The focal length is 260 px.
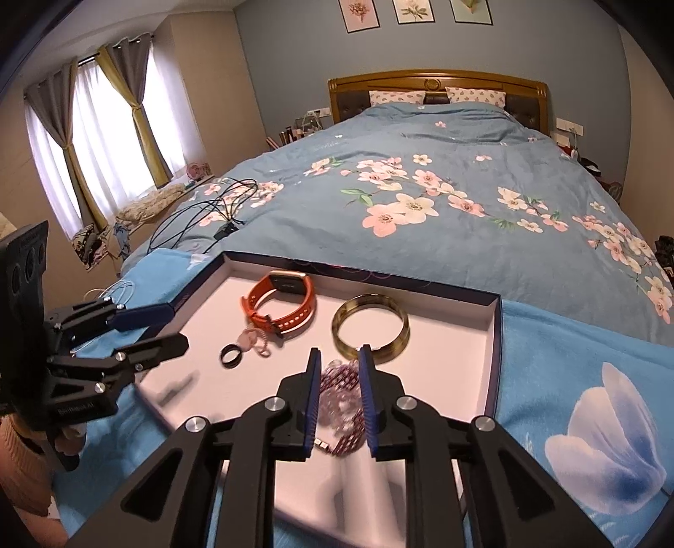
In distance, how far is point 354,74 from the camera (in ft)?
5.379

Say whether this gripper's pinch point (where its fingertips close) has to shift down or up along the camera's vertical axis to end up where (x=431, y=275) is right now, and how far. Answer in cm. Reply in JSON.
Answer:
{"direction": "up", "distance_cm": 6.0}

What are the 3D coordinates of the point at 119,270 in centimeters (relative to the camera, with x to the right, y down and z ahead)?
(-171.7, -17.0, 148.9)

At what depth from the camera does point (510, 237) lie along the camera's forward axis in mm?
377

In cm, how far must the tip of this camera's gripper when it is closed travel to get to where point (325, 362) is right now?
6.8

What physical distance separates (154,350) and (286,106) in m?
2.825

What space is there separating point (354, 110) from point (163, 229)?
181.4 centimetres

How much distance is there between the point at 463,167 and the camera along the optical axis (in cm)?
68.1

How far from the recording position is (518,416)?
5.04 inches

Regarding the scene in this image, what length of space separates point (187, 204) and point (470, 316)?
109.4cm

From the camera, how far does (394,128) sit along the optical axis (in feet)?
3.424

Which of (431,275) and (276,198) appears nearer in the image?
(431,275)

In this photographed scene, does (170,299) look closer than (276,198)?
Yes

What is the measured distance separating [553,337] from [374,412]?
0.183 meters

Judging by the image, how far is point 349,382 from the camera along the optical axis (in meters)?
0.156

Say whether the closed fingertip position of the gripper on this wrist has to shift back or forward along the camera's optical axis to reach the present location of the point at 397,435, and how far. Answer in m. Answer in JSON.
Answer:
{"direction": "back", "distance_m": 0.061}

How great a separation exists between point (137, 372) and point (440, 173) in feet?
2.518

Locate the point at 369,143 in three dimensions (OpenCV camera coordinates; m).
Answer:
(0.109, -0.525, 0.807)

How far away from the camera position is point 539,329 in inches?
6.47

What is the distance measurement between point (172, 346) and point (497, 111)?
1917mm

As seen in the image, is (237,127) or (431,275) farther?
(237,127)

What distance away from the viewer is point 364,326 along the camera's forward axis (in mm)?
212

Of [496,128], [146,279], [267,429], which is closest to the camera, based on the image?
[267,429]

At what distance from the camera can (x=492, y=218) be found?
436 millimetres

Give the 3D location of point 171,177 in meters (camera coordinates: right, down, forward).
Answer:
(-1.619, -1.109, 1.949)

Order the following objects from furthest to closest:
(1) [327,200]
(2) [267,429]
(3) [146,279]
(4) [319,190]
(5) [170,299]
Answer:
(4) [319,190]
(1) [327,200]
(3) [146,279]
(5) [170,299]
(2) [267,429]

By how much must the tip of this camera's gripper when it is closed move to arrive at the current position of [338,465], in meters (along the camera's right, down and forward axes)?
(-0.001, 0.072, 0.006)
